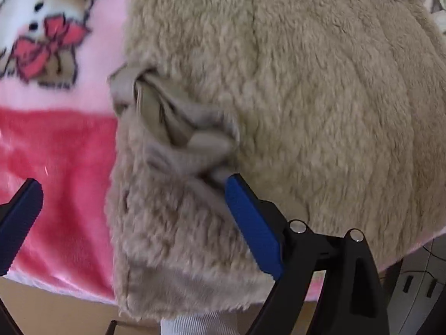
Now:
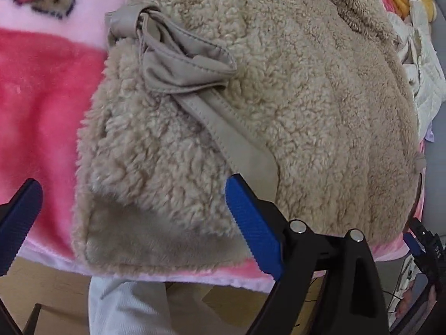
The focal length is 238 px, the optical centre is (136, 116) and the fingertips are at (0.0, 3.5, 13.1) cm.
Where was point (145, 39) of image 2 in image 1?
[141, 122]
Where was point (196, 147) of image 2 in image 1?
[211, 216]
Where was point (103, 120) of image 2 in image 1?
[123, 197]
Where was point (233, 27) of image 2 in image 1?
[239, 71]
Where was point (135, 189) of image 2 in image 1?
[161, 255]
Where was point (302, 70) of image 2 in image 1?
[328, 88]
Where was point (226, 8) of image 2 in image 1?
[229, 44]
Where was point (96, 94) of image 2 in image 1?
[113, 172]
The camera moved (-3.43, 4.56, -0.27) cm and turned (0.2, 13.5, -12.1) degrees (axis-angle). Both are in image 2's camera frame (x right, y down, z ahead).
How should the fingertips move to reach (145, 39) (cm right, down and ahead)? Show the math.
Match in image 1: (141, 122)
Lens distortion: small
Corrected for the turn = (141, 122) rotated by (-0.2, -13.5, 12.1) degrees = (83, 118)
Shift in y = 118 − 39 = 79 px
Pixels from centre = 118 − 116 = 2 px
Depth = (focal length × move down − pixels from centre × move ahead) ÷ shift = (238 × 4.56 − 2 × (-0.27)) ÷ 79 = (1085.28 − (-0.54)) ÷ 79 = 1085.82 ÷ 79 = 13.7 cm
Right of the camera ≈ 0.6 cm
Down from the camera ≈ -4.6 cm
Offset = (right, down, depth) − fingertips = (0.6, -4.6, 13.7) − (0.0, 3.5, 13.1) = (0.6, -8.1, 0.6) cm
Between the fingers? no
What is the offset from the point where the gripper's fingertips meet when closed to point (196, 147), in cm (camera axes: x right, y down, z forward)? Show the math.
Match in image 1: (211, 216)
Lens distortion: too large to triangulate
Depth ≈ 14.1 cm
Right of the camera = (x − centre x) × depth ÷ focal length = (196 − 136) × 14.1 ÷ 238 = 3.6 cm
Down from the camera = (y − centre y) × depth ÷ focal length = (147 − 116) × 14.1 ÷ 238 = 1.8 cm
Offset = (right, down, depth) − fingertips = (3.6, 1.8, 14.1) − (0.0, 3.5, 13.1) = (3.6, -1.7, 1.0) cm
Between the fingers? maybe
